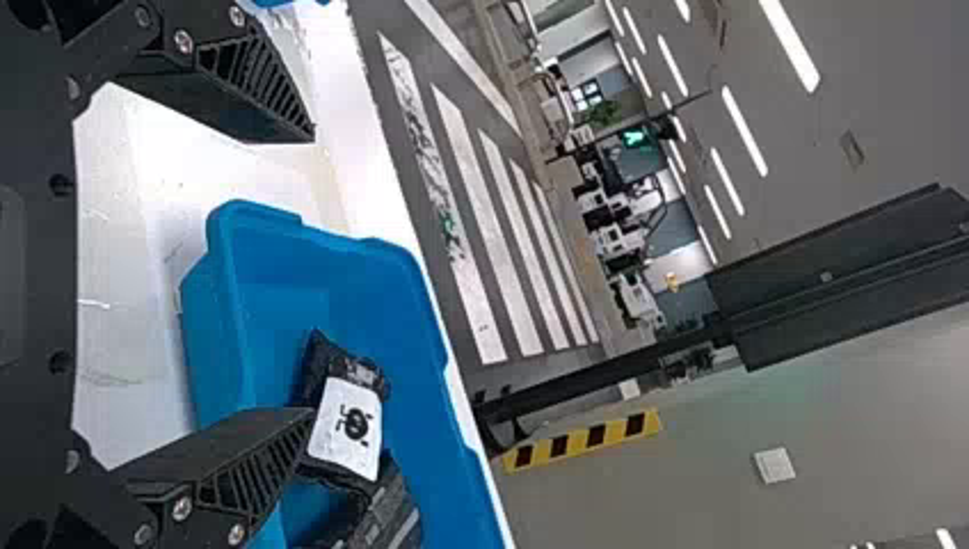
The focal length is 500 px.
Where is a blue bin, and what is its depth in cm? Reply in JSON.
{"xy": [286, 280], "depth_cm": 41.1}
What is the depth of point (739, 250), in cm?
745.1
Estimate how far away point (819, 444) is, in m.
2.005
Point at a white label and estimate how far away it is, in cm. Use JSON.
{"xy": [343, 440], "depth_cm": 34.2}
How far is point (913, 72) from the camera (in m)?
2.810
